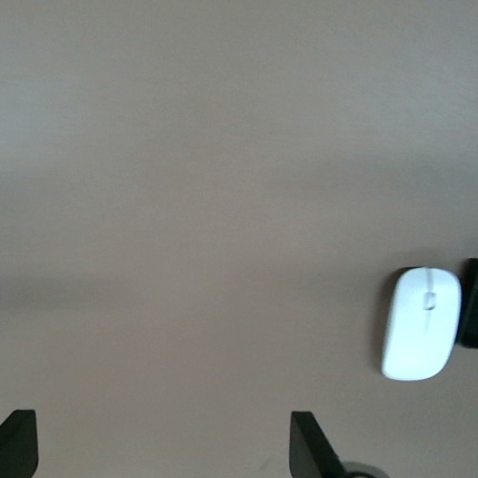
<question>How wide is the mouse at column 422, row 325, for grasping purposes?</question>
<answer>Looks like 61 millimetres.</answer>
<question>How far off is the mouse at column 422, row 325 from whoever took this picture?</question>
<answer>Depth: 384 millimetres.</answer>
